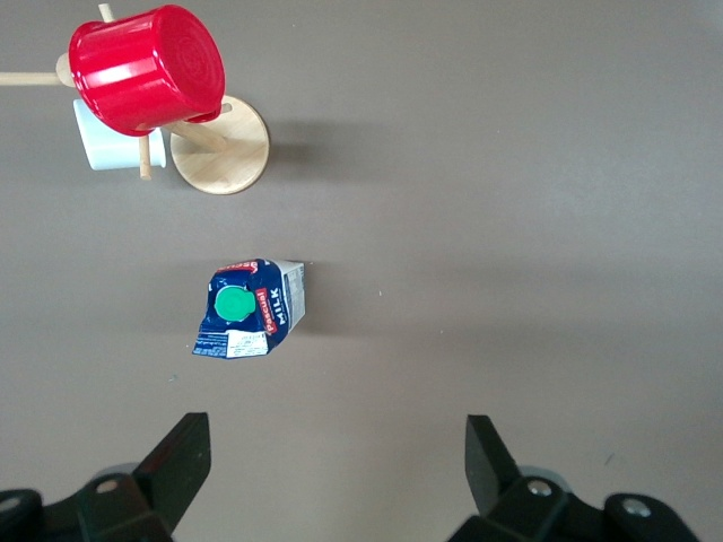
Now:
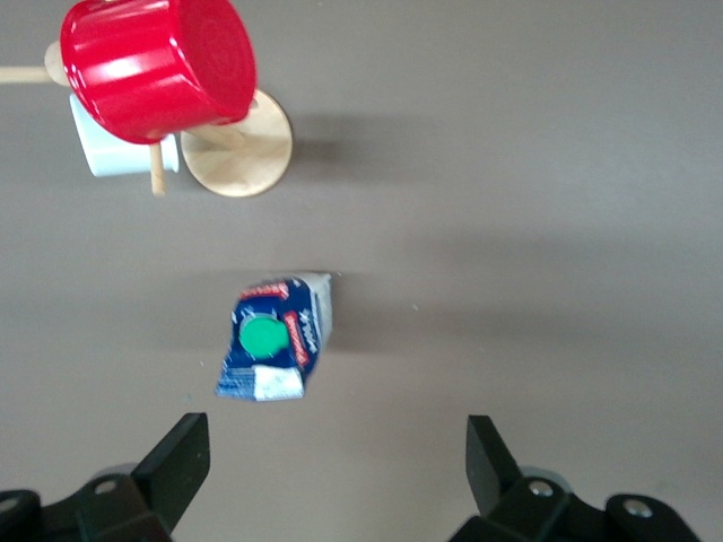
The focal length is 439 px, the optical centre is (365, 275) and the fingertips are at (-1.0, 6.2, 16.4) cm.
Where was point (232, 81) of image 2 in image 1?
[202, 84]
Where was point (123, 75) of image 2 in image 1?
[117, 79]
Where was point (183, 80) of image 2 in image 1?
[163, 83]
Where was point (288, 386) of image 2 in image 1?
[255, 347]
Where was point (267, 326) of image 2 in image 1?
[237, 294]
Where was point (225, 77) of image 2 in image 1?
[197, 81]
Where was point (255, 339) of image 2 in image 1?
[227, 304]
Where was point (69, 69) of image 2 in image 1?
[75, 74]
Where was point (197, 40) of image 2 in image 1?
[174, 52]
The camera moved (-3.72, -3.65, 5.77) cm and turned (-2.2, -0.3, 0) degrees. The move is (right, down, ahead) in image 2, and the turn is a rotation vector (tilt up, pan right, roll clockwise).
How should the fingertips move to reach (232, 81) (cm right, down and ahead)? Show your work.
Same point in image 1: (202, 84)
Lens distortion: small
Without the rotation = (202, 84) rotated by (2.2, 0.3, 0) degrees = (202, 64)
Parallax in x = 202 − 232 = -30 px
Pixels from centre = 202 − 365 = -163 px
Depth = (focal length × move right − pixels from centre × move ahead) ÷ parallax = (439 × (-3.72) − (-163) × 5.77) ÷ (-30) = (-1633.08 − (-940.51)) ÷ (-30) = -692.57 ÷ (-30) = 23.1 cm
Right of the camera = (x − centre x) × depth ÷ focal length = (232 − 365) × 23.1 ÷ 439 = -7.0 cm
Down from the camera = (y − centre y) × depth ÷ focal length = (81 − 275) × 23.1 ÷ 439 = -10.2 cm
Offset = (right, down, depth) − fingertips = (-7.0, -10.2, 23.1) − (-1.0, 6.2, 16.4) = (-6.0, -16.4, 6.7) cm
Is that point where the fingertips would close? no
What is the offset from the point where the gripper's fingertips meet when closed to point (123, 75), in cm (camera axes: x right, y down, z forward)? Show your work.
Same point in image 1: (117, 79)
Lens distortion: small
Without the rotation = (117, 79) rotated by (2.2, 0.3, 0) degrees = (116, 59)
Parallax in y = 59 − 75 = -16 px
Pixels from centre = 59 − 275 = -216 px
Depth = (focal length × move down − pixels from centre × move ahead) ÷ parallax = (439 × (-3.65) − (-216) × 5.77) ÷ (-16) = (-1602.35 − (-1246.32)) ÷ (-16) = -356.03 ÷ (-16) = 22.3 cm
Right of the camera ≈ -12.4 cm
Down from the camera ≈ -10.3 cm
Offset = (right, down, depth) − fingertips = (-12.4, -10.3, 22.3) − (-1.0, 6.2, 16.4) = (-11.4, -16.5, 5.9) cm
Is that point where the fingertips would close? no
